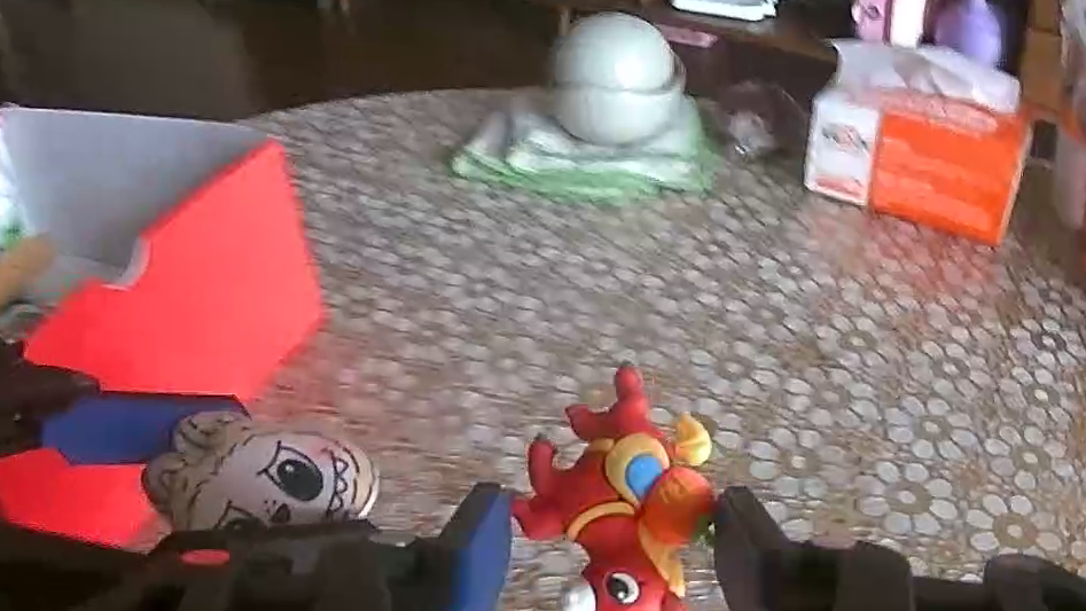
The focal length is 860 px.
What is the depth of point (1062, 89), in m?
0.46
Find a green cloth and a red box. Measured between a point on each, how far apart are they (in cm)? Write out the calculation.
Green cloth: at (522, 150), depth ≈ 56.4 cm
Red box: at (172, 218), depth ≈ 32.1 cm
Gap across the image ≈ 13.9 cm
Depth gap = 56.4 - 32.1 = 24.3 cm
Total distance = √(gap across the image² + depth gap²) = √(13.9² + 24.3²) = 28.0 cm
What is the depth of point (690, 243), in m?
0.50
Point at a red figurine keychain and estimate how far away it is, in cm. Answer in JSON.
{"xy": [631, 502], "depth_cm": 14.5}
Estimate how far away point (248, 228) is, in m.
0.37
